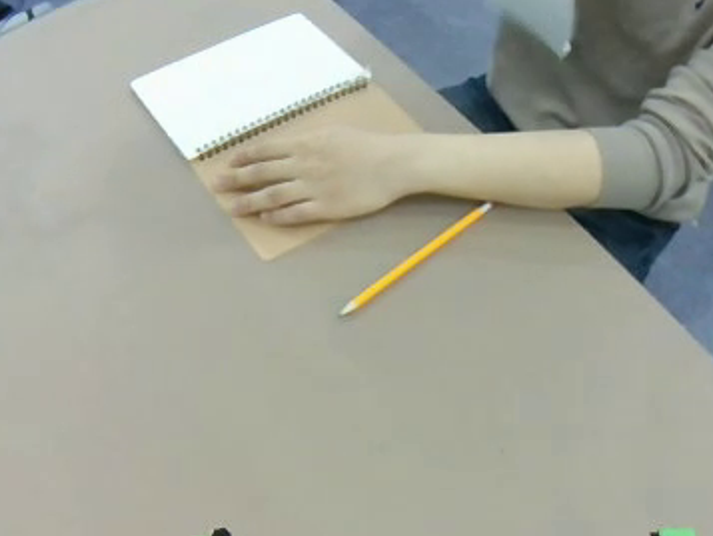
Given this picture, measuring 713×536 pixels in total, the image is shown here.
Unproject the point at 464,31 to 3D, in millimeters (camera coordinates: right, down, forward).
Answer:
(321, -750, 2195)

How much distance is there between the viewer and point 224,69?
74.2 cm

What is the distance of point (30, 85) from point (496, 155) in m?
0.508

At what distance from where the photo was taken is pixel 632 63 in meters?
0.710

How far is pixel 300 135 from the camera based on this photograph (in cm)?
69.1

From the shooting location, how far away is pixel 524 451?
0.513 m

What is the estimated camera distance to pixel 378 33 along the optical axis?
217.2 cm

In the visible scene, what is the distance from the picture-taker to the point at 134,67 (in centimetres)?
75.1

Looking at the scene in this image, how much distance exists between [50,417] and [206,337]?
5.45 inches

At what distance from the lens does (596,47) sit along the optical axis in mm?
739

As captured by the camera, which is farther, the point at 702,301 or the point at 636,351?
the point at 702,301

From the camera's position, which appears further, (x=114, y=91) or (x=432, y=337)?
(x=114, y=91)

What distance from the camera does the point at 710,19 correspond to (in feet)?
1.975

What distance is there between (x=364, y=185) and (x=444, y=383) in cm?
18.2

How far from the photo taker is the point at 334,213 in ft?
2.027

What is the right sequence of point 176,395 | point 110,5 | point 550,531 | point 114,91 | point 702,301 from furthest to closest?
point 702,301, point 110,5, point 114,91, point 176,395, point 550,531

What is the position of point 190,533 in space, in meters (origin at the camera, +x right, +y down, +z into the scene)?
(-0.119, 0.179, 0.472)

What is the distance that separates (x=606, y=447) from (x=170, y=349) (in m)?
0.344

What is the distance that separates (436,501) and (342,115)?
0.389 m

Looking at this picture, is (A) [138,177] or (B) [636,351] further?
(A) [138,177]

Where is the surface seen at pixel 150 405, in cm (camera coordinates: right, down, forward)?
(-15.7, 9.9, 52.7)

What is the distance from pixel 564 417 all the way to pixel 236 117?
1.362 feet

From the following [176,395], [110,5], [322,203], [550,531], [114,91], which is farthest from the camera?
[110,5]
